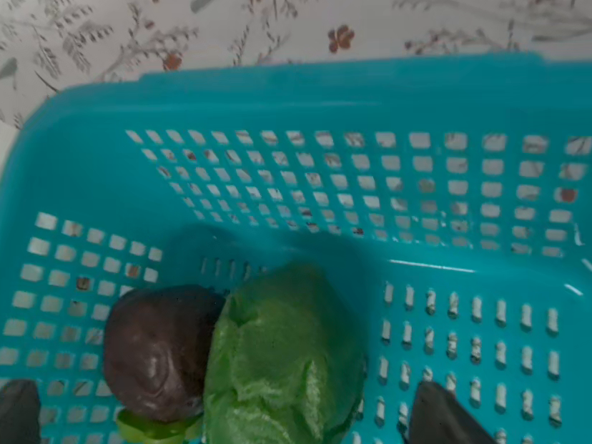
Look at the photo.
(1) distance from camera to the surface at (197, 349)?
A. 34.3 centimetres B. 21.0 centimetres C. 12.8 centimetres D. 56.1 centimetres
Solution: B.
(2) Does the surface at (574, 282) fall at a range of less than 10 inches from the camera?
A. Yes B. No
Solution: A.
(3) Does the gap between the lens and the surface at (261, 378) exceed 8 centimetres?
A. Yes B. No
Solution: A.
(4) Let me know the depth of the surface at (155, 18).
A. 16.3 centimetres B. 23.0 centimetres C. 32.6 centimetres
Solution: C.
